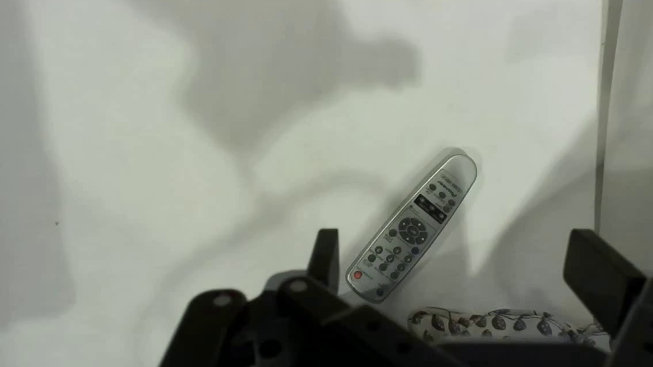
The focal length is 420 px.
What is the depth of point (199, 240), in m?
0.391
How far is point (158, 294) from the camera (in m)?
0.391
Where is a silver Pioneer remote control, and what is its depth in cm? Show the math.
Pixel: (412, 229)
Opposite edges: (357, 295), (471, 159)
Size in pixels = sqrt((471 - 357)^2 + (295 - 159)^2) = 177 px
True size ≈ 16.9 cm
Depth = focal length * true size / size in pixels = 420 * 16.9 / 177 = 40.1 cm
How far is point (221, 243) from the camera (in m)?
0.395
